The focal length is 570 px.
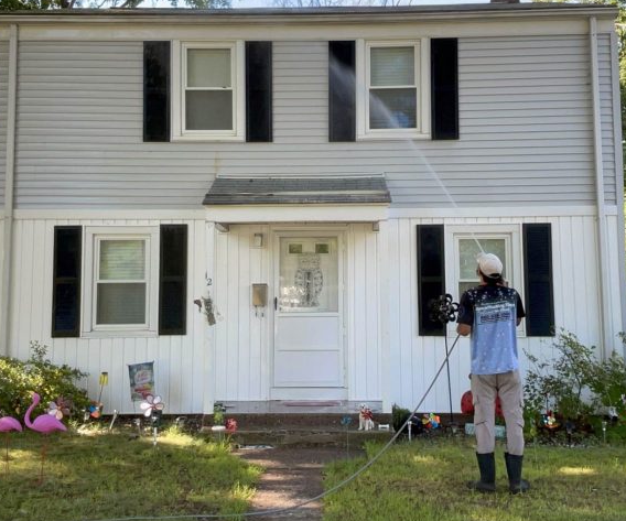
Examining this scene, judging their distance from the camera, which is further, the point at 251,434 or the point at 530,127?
the point at 530,127

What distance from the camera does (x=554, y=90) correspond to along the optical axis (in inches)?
286

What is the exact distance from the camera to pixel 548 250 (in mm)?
7102

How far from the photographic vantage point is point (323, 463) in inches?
214

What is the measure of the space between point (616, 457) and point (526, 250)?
2.67m

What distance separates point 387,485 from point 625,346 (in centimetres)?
403

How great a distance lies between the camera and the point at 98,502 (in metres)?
4.22

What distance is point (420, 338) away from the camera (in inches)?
278

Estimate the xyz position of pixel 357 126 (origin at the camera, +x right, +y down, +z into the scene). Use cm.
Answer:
(57, -171, 728)

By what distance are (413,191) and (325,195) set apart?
1.33 meters

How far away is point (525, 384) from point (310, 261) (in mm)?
3006

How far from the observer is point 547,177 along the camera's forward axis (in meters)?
7.19

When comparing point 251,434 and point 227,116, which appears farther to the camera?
point 227,116

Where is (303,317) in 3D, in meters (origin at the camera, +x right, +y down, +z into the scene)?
(-0.12, 0.72, 7.18)

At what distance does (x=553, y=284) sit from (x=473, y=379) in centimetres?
320

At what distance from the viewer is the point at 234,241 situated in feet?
23.8

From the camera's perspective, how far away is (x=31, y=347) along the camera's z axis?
708 cm

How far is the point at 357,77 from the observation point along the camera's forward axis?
7352 millimetres

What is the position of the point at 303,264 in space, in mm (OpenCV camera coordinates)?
(-120, 56, 7309)

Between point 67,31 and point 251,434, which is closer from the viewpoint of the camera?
point 251,434

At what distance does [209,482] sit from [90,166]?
14.6 feet
